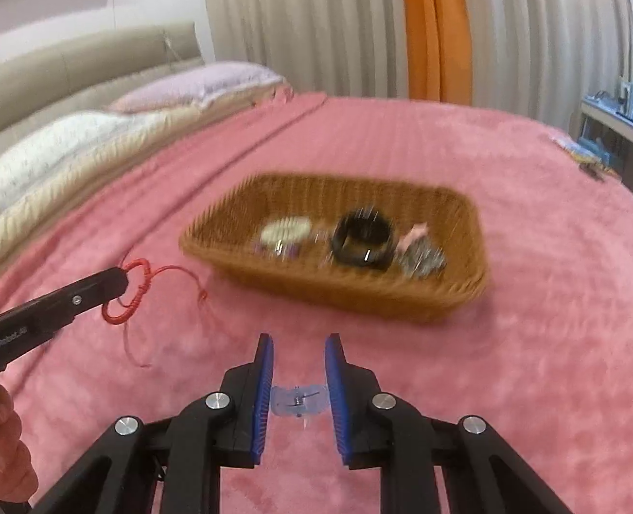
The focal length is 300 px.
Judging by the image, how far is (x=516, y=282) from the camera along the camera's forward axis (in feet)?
0.893

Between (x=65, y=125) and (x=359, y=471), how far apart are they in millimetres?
853

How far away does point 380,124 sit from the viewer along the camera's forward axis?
2.661 feet

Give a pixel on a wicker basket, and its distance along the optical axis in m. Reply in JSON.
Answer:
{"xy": [448, 297], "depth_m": 0.194}

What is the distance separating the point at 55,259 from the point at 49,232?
6.6 centimetres

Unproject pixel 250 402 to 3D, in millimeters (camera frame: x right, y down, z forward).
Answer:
(-18, 41, 77)

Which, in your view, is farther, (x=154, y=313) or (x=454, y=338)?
(x=154, y=313)

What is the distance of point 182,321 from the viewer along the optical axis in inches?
10.70

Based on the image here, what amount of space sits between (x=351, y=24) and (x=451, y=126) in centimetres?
127.3

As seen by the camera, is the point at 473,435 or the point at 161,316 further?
the point at 161,316

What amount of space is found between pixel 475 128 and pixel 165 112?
3.034ft

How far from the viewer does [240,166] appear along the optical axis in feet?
1.980

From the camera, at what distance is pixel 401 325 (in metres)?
0.249

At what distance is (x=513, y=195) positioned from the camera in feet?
1.391

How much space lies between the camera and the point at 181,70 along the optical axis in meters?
1.290

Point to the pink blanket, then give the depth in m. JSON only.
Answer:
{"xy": [545, 370], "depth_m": 0.188}

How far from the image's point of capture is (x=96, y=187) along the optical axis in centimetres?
50.1

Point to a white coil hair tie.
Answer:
(285,231)

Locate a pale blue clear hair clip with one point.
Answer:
(300,400)

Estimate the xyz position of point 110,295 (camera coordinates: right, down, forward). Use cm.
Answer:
(-12.4, 2.2, 14.8)
